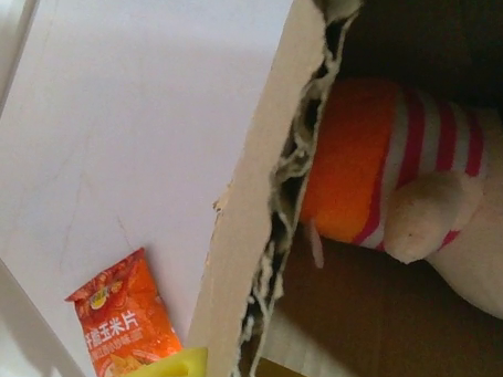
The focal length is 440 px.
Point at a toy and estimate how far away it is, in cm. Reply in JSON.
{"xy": [420, 177], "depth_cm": 16.4}
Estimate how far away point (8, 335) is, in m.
0.595
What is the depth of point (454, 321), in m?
0.193
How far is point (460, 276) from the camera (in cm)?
17.6
